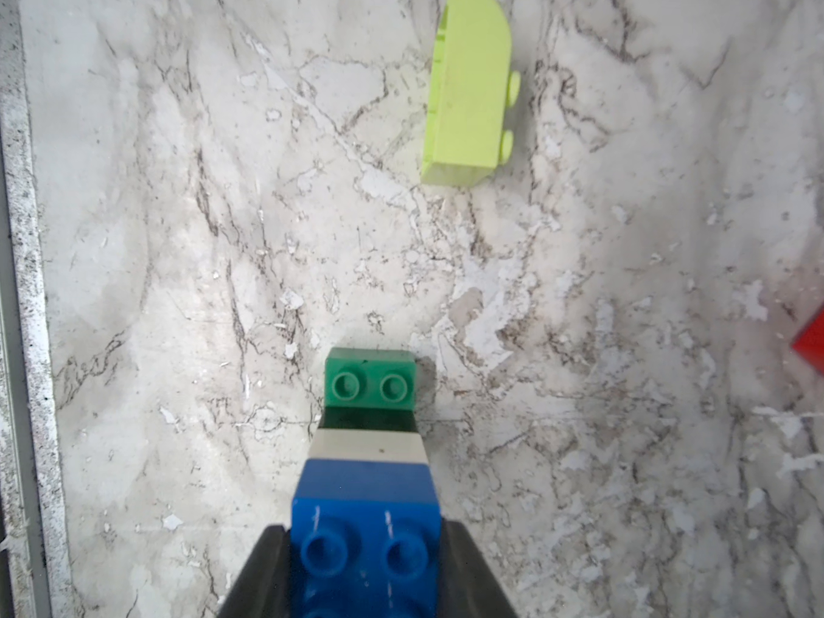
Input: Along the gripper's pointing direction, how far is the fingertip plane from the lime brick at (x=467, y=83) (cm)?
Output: Close to 7.2 centimeters.
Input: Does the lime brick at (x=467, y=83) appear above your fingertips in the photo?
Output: Yes.
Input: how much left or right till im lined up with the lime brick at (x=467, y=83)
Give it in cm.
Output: 3.2 centimeters right, roughly.
